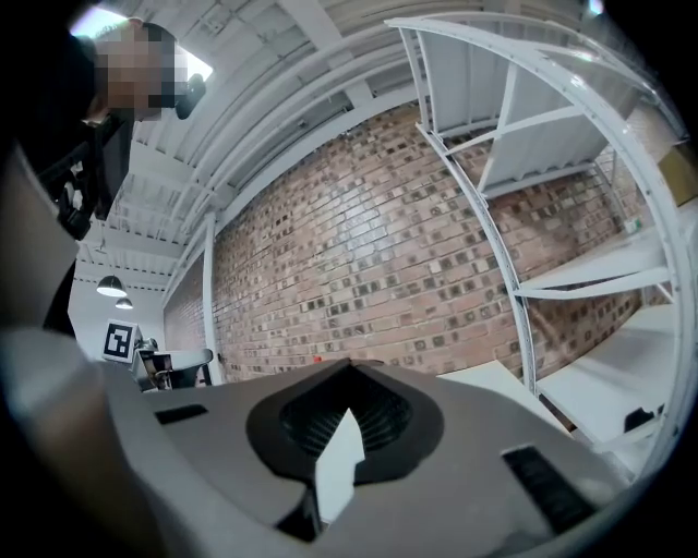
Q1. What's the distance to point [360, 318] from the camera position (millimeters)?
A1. Around 782 mm.

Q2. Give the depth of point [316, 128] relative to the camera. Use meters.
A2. Around 1.381 m.

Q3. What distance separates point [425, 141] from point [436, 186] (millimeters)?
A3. Around 331 mm.

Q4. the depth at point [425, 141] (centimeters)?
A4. Around 72.5 cm.

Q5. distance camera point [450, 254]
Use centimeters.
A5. Around 63.8 cm.

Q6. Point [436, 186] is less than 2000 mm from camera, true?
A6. Yes.

